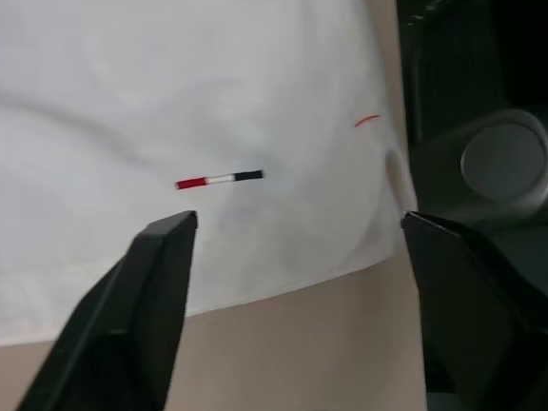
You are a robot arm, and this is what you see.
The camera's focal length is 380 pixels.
Query: What's the camera's distance to the spot at pixel (369, 347) (m)?
Result: 0.139 m.
Query: Check if the spot at pixel (17, 248) is closer to camera than the spot at pixel (474, 177). Reply YES or NO.
Result: YES.
Query: Find the distance between the spot at pixel (376, 197) and the camera. [m]
Result: 0.144 m, roughly.
Query: What is the true 3D distance from the spot at pixel (211, 236) to the spot at pixel (369, 347) (m)?
Result: They're about 0.074 m apart.
Query: How far is the spot at pixel (211, 236) from where the picture was taken (m)?
Result: The camera is 0.151 m from the spot at pixel (211, 236).
